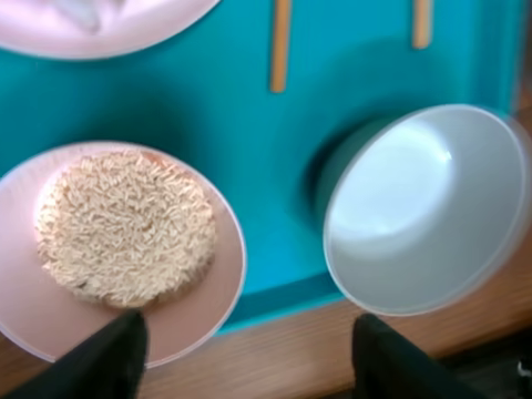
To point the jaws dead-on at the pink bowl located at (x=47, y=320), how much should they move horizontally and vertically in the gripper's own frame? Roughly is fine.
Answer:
Left 10 centimetres, then down 6 centimetres.
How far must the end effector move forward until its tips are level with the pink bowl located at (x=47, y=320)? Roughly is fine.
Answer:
6 centimetres.
